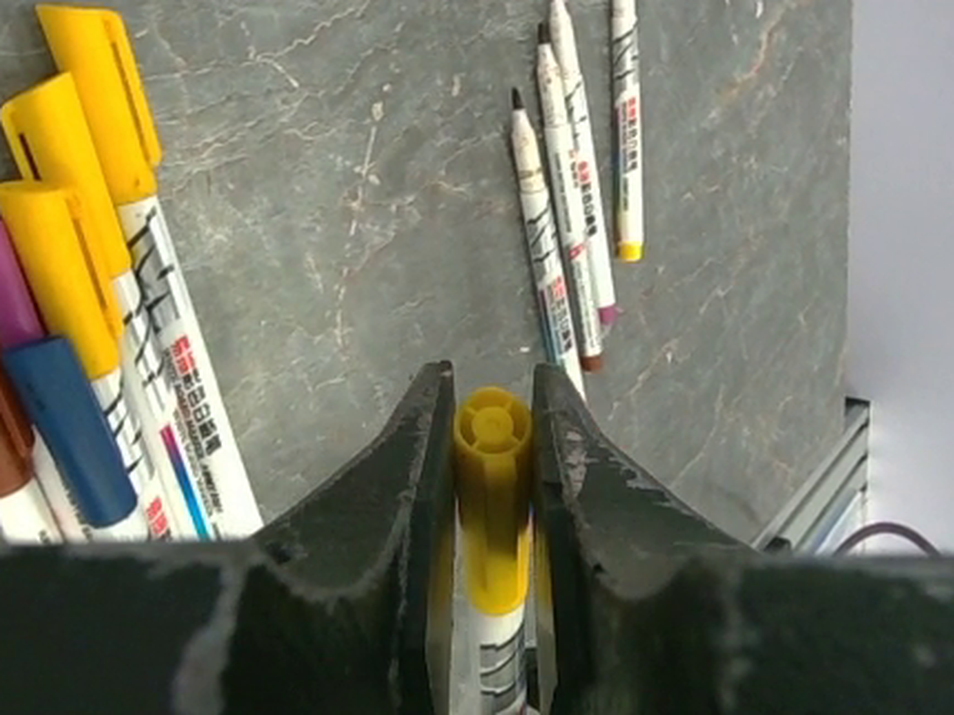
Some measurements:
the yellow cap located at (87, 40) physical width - 1.2 centimeters
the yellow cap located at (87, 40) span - 4.0 centimeters
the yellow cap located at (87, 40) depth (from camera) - 17.0 centimeters
